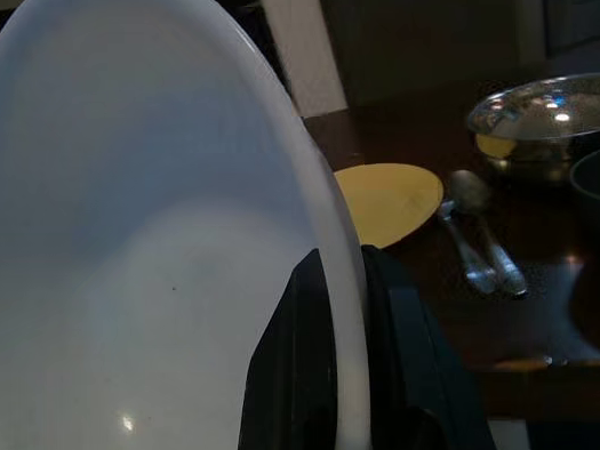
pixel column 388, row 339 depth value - 7.1 centimeters
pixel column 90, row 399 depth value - 15.1 centimeters
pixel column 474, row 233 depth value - 44.0 centimeters
